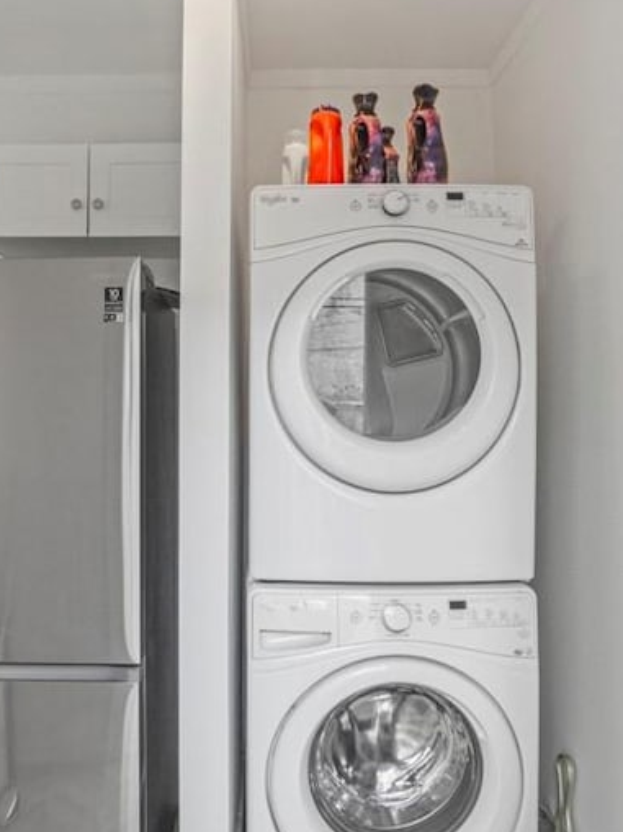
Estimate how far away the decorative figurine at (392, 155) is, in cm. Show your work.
Endpoints: (390, 126), (392, 184)
Real size ≈ 14.2 cm
Apparent size = √((392 - 390)² + (184 - 126)²) = 58 px
Focal length ≈ 840 px
Depth = focal length × real size / apparent size = 840 × 14.2 / 58 = 205.7 cm
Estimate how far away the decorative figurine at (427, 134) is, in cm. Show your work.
Endpoints: (427, 83), (427, 184)
Real size ≈ 24.7 cm
Apparent size = 184 - 83 = 101 px
Depth = focal length × real size / apparent size = 840 × 24.7 / 101 = 205.4 cm
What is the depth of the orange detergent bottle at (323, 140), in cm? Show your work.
Endpoints: (325, 104), (325, 185)
Real size ≈ 19.6 cm
Apparent size = 185 - 104 = 81 px
Depth = focal length × real size / apparent size = 840 × 19.6 / 81 = 203.3 cm
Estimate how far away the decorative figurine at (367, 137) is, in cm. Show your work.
Endpoints: (367, 91), (367, 184)
Real size ≈ 22.5 cm
Apparent size = 184 - 91 = 93 px
Depth = focal length × real size / apparent size = 840 × 22.5 / 93 = 203.2 cm
